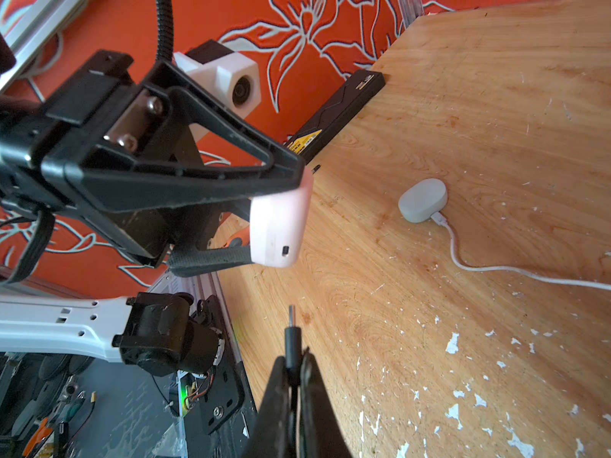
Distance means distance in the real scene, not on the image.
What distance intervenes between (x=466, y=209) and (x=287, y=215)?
29.2 cm

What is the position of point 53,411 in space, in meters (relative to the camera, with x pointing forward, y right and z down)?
(0.563, -0.568, 0.383)

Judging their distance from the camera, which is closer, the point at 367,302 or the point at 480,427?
the point at 480,427

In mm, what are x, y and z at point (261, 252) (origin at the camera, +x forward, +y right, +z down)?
(121, -21, 10)

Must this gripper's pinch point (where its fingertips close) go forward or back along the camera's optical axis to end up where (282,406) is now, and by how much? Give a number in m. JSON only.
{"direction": "back", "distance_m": 0.025}

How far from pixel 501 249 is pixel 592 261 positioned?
6.4cm

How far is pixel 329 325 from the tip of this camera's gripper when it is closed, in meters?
0.254

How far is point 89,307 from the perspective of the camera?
0.296 metres

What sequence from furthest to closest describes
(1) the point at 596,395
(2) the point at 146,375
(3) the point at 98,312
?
1. (2) the point at 146,375
2. (3) the point at 98,312
3. (1) the point at 596,395

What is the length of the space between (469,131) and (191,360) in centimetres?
50.1

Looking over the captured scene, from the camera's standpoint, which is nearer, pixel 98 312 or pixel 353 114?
pixel 98 312

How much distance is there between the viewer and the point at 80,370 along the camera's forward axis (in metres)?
0.610

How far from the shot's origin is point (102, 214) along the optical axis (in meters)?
0.103

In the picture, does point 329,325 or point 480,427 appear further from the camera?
point 329,325

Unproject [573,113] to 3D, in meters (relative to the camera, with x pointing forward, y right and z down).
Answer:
(0.311, 0.315, -0.127)

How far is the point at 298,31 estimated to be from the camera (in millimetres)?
551

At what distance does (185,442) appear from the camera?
0.362 metres

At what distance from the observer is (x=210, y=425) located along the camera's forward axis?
0.352 meters

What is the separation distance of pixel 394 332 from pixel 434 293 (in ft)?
0.197

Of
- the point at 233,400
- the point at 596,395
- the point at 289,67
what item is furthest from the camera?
the point at 289,67

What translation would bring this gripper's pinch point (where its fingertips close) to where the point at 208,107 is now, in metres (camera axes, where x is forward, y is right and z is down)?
(0.013, -0.039, -0.098)

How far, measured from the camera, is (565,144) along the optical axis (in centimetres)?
29.9

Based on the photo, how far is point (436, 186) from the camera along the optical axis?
33.2 cm

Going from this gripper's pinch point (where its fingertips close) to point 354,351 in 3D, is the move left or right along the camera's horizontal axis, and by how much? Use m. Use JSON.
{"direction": "right", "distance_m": 0.060}

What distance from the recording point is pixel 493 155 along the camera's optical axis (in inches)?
13.33

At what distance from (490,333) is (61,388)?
89.8 centimetres

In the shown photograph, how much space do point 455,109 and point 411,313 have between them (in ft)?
1.022
